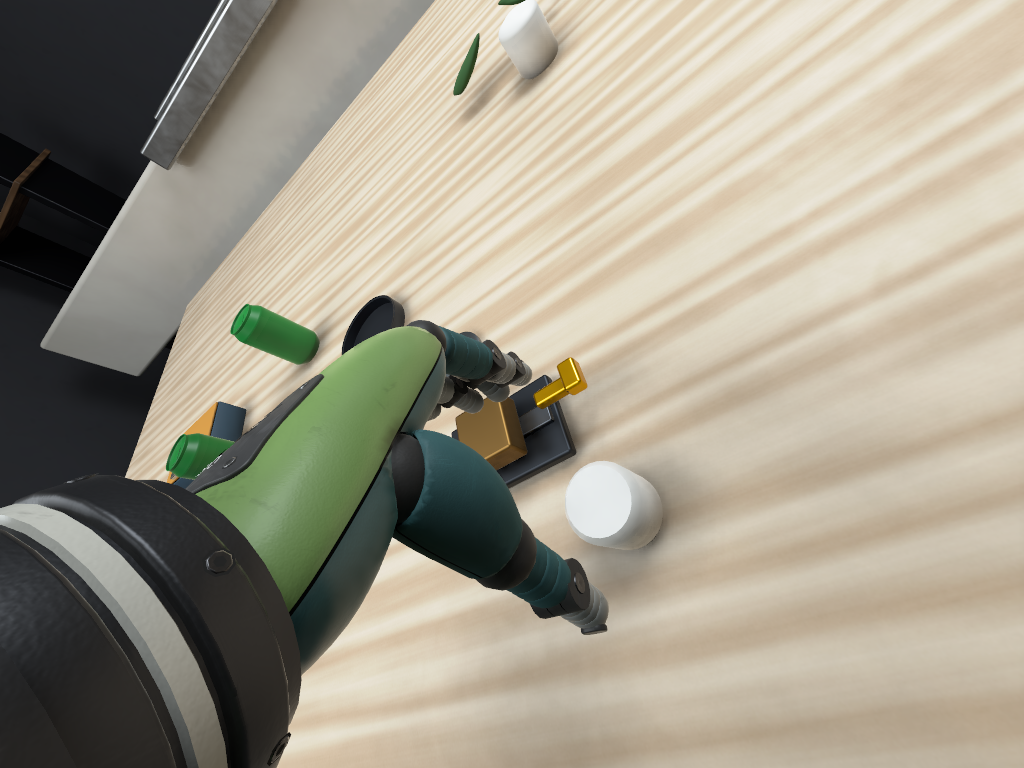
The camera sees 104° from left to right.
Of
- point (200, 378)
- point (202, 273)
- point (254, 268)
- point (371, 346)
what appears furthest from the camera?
point (202, 273)

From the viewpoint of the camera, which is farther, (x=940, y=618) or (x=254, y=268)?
(x=254, y=268)

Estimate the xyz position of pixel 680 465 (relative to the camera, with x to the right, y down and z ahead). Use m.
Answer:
(0.116, 0.056, 0.276)

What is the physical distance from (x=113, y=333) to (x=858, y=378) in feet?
8.567

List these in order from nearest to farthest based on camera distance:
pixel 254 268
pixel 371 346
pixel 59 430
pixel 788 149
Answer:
pixel 371 346
pixel 788 149
pixel 254 268
pixel 59 430

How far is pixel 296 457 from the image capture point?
0.260 ft

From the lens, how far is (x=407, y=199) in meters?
0.714

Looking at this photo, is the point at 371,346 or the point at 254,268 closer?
the point at 371,346

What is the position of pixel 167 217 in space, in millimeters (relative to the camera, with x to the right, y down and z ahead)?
(-1295, -626, 1511)

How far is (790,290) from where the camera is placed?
0.902 ft

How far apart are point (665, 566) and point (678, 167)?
0.342 m

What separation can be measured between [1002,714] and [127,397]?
129.76 inches

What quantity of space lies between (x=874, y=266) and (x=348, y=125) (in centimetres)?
131.6

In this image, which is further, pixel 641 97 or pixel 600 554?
pixel 641 97

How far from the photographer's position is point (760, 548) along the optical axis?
23.3 centimetres

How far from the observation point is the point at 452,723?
30.7 cm

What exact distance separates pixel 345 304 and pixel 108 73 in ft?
8.487

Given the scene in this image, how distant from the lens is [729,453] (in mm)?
261

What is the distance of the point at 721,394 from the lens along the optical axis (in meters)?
0.277

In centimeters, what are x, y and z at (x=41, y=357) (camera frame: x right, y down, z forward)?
(-250.6, -14.1, 214.2)

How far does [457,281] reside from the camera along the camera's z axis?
20.60 inches

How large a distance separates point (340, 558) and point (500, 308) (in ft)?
1.301

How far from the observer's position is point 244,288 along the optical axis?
1.181 metres
